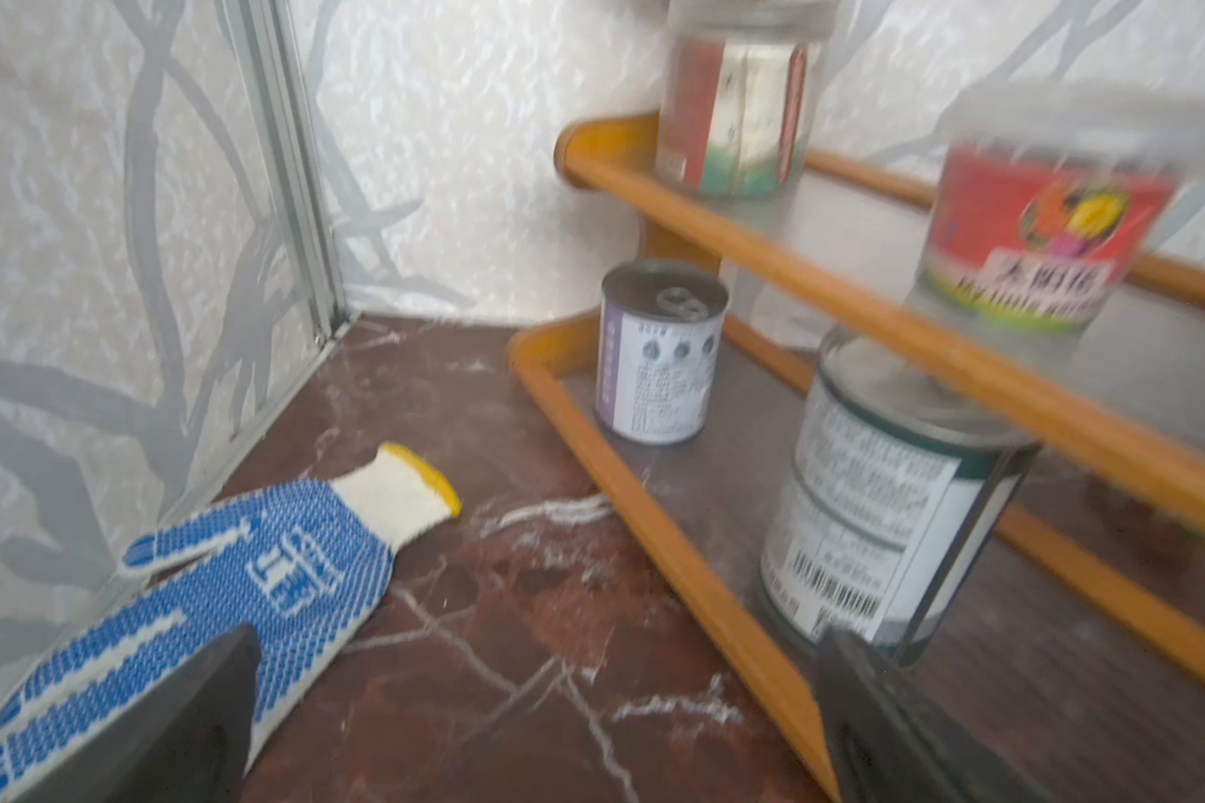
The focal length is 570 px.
<question>Not the length, the width: how wide is the metal tins at pixel (662, 352)? Round it.</question>
<answer>~7 cm</answer>
<question>Please report the distance between the lens and the metal tins at pixel (662, 352). Round it.</question>
<answer>~33 cm</answer>
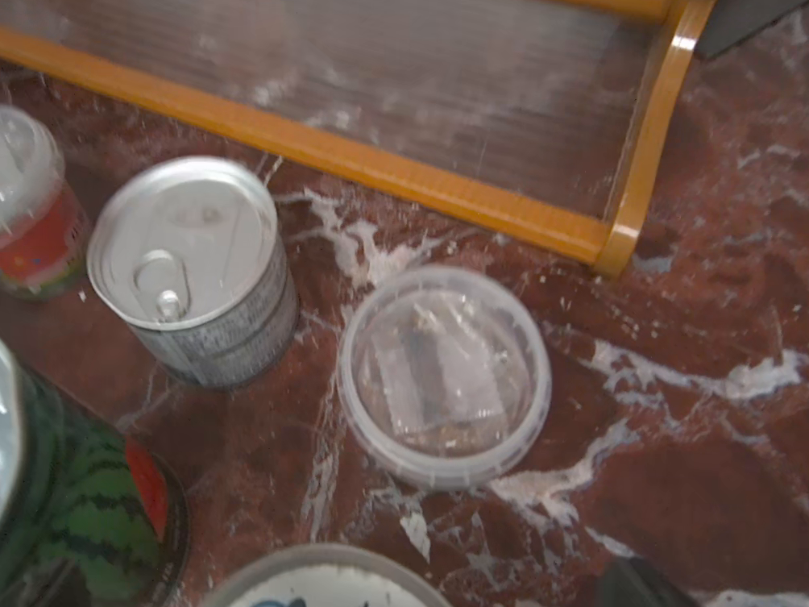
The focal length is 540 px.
<question>Not the length, the width: how wide is the grey tin at pixel (187, 251)? Round it.</question>
<answer>~7 cm</answer>
<question>Please report the distance between the lens and the grey tin at pixel (187, 251). Round it.</question>
<answer>~22 cm</answer>
